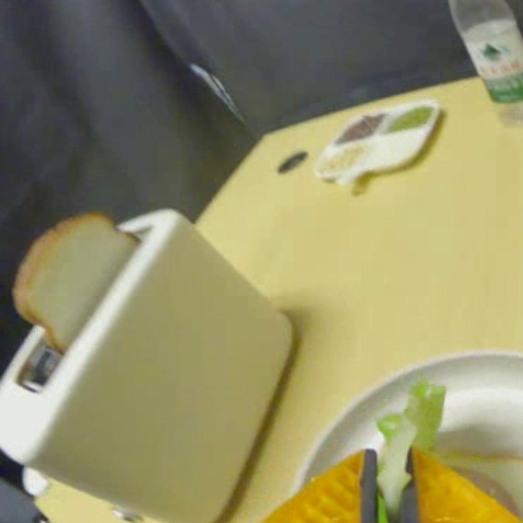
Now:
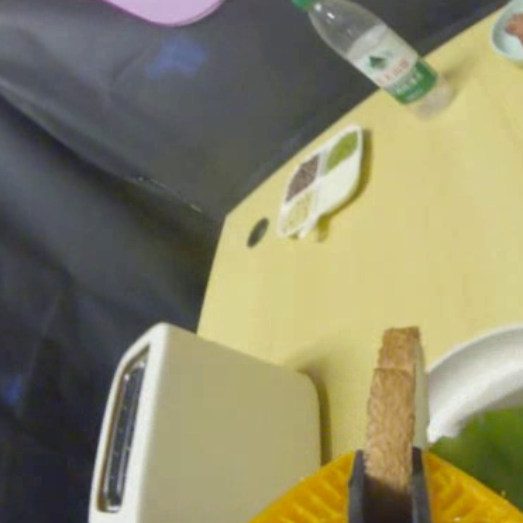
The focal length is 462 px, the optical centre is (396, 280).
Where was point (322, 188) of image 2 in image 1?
[376, 146]
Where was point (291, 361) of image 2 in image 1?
[278, 298]
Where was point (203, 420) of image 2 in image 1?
[170, 329]
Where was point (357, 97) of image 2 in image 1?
[449, 77]
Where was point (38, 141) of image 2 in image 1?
[126, 0]
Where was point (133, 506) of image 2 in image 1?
[58, 394]
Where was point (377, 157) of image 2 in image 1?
[443, 139]
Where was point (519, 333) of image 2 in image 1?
[522, 358]
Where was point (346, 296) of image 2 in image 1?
[356, 257]
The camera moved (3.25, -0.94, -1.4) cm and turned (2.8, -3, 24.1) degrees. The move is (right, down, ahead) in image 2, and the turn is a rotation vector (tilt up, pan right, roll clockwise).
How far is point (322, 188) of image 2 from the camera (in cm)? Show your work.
Same point in image 1: (376, 146)
Lens distortion: too large to triangulate
Depth ≈ 59.9 cm
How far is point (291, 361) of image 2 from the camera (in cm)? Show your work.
Same point in image 1: (278, 298)
Lens distortion: too large to triangulate
Depth ≈ 46.3 cm
